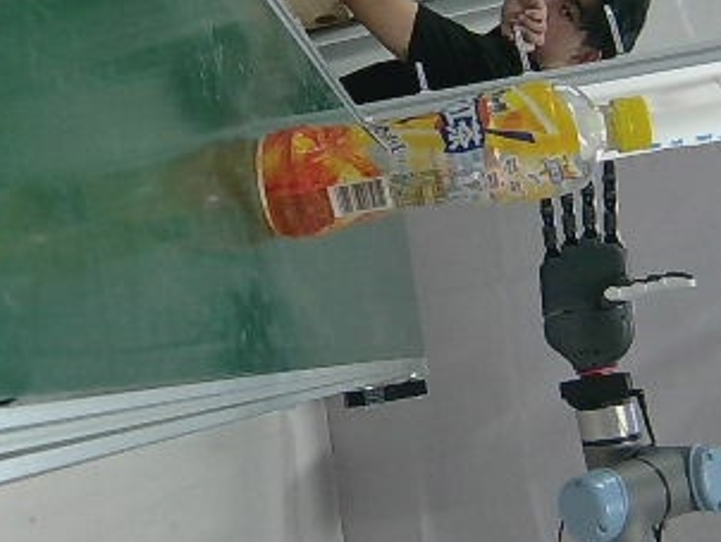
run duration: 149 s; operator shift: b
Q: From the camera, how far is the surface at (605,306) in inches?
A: 55.2 inches
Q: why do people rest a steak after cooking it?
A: so it keeps its juices
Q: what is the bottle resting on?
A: the bottle is standing on a shiny green surface.
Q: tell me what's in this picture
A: it's a sideways view of a drink bottle with a yellow cap on a green tabletop, with a black robotic hand on an arm and a person in a black shirt in the background.
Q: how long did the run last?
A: 149 s
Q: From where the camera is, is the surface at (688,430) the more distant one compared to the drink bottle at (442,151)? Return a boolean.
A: true
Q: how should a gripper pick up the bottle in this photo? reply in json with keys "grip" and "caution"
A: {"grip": "close around the middle of the body and lift straight up", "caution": "don't squeeze too hard, the plastic could dent"}
